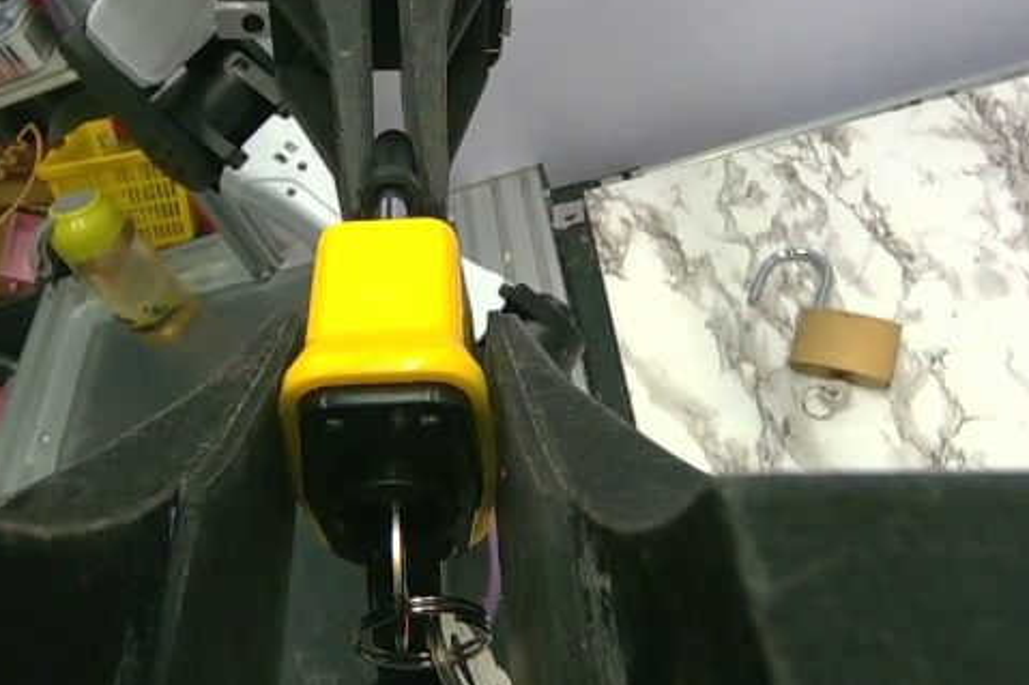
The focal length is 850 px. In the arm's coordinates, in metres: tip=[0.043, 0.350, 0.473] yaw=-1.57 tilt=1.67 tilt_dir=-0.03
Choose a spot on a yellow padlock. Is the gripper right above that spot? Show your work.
Yellow padlock: at (383, 297)
Going straight down, the gripper lands at: (400, 330)
Offset right in the image ≈ 0.005 m (as if seen from straight overhead; perspective puts the point's pixel left of the landing spot)
Offset up in the image ≈ -0.011 m (as if seen from straight overhead; perspective puts the point's pixel above the landing spot)
Image right, in the arm's axes = (cos(yaw), sin(yaw)) = (cos(-1.57), sin(-1.57)) = (0.001, -1.000)
Image up, in the arm's axes = (-sin(yaw), cos(yaw)) = (1.000, 0.001)
Move = offset right × image right + offset up × image up = 0.005 × (0.001, -1.000) + (-0.011) × (1.000, 0.001) = (-0.011, -0.005) m
Target = tip + move = (0.043, 0.350) + (-0.011, -0.005) = (0.032, 0.345) m
Length of the move = √((-0.011)² + (-0.005)²) = 0.012 m
Lined up (within 0.02 m)? 0.012 < 0.02, so yes
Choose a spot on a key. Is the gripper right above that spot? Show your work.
Key: at (398, 572)
Going straight down, the gripper lands at: (400, 330)
Offset right in the image ≈ 0.004 m
Offset up in the image ≈ -0.047 m
Image right, in the arm's axes = (cos(yaw), sin(yaw)) = (cos(-1.57), sin(-1.57)) = (0.001, -1.000)
Image up, in the arm's axes = (-sin(yaw), cos(yaw)) = (1.000, 0.001)
Move = offset right × image right + offset up × image up = 0.004 × (0.001, -1.000) + (-0.047) × (1.000, 0.001) = (-0.047, -0.004) m
Target = tip + move = (0.043, 0.350) + (-0.047, -0.004) = (-0.004, 0.346) m
Length of the move = √((-0.047)² + (-0.004)²) = 0.047 m
Lined up (within 0.02 m)? 0.047 ≥ 0.02, so no
